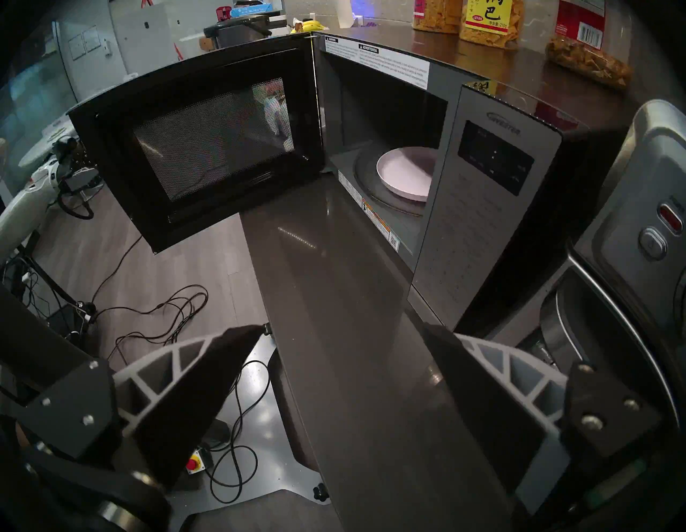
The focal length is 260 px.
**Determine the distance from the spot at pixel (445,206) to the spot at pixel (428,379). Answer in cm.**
About 22.5 centimeters.

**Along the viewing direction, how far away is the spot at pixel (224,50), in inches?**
Estimated at 14.0 inches.

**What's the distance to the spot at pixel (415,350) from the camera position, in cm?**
It's 35.3 centimeters away.

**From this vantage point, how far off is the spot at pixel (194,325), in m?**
The camera is 1.334 meters from the spot at pixel (194,325).

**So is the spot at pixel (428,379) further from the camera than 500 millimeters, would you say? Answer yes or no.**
No.

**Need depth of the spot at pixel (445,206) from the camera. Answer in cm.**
About 23.9 centimeters.

